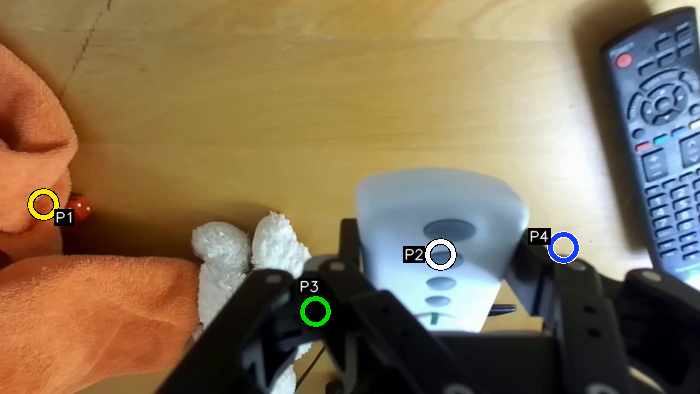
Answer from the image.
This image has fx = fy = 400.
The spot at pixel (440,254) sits 148 mm from the camera.
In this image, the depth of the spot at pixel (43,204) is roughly 291 mm.
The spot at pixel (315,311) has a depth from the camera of 117 mm.
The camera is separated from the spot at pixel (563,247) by 329 mm.
